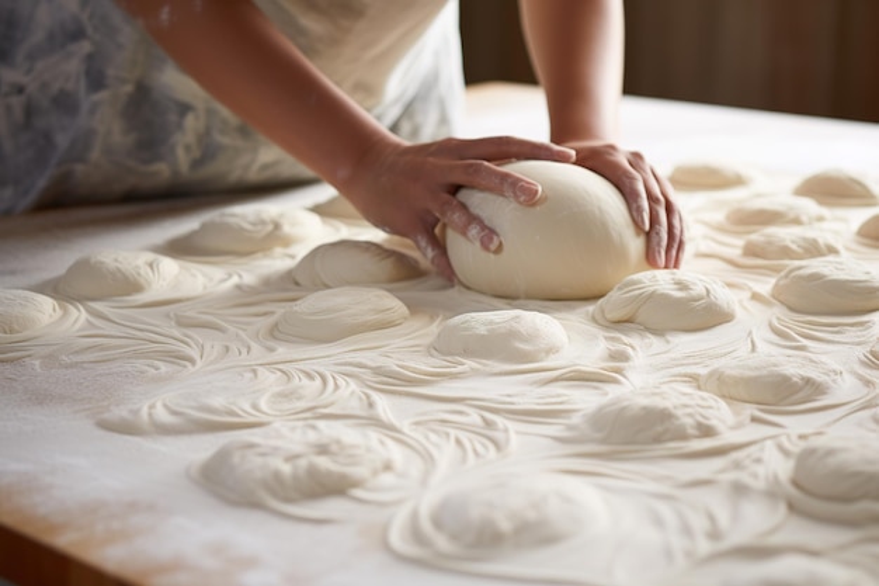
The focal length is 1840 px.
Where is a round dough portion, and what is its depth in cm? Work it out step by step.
Location: (551, 238)
Opposite edges: (448, 249), (642, 232)
Apparent span = sqrt((642 - 448)^2 + (249 - 232)^2) = 195 px
Real span ≈ 15.4 cm
Distance from the camera = focal length * real span / apparent span = 1840 * 15.4 / 195 = 145.3 cm
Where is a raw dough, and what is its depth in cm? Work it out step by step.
Location: (295, 465)
Opposite edges: (195, 478), (393, 453)
Apparent span = sqrt((393 - 195)^2 + (478 - 453)^2) = 200 px
Real span ≈ 12.7 cm
Distance from the camera = focal length * real span / apparent span = 1840 * 12.7 / 200 = 116.8 cm
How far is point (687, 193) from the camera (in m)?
1.79
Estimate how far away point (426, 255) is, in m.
1.51
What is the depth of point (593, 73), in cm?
167.3
